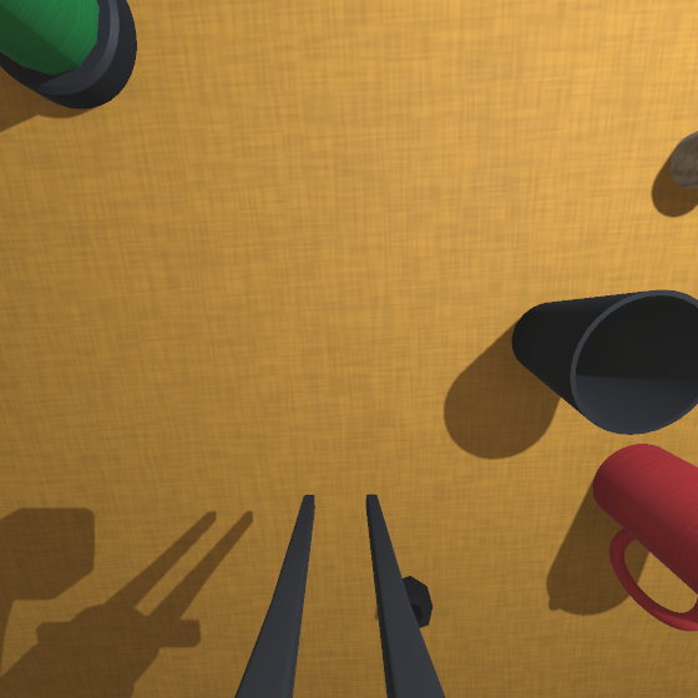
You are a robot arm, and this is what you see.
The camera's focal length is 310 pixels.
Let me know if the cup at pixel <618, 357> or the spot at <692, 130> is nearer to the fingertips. the cup at pixel <618, 357>
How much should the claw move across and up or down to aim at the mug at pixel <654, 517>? right 23.4cm / down 7.5cm
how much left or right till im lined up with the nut right 7.3cm
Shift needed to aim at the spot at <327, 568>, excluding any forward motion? left 1.4cm / down 17.7cm
